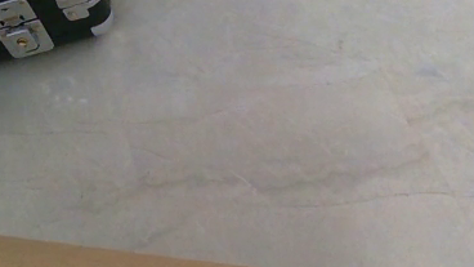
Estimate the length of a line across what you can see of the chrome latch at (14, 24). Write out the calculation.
Real size ≈ 3.3 cm
Endpoints: (0, 2), (33, 53)
Size in the image = sqrt((33 - 0)^2 + (53 - 2)^2) = 61 px
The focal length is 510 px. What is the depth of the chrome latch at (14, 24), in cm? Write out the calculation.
Depth = focal length * real size / size in the image = 510 * 3.3 / 61 = 27.6 cm
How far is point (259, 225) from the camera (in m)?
0.261
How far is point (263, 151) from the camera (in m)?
0.278
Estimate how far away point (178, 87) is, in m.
0.303
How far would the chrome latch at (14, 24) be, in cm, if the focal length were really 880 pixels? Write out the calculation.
Depth = focal length * real size / size in the image = 880 * 3.3 / 61 = 47.6 cm
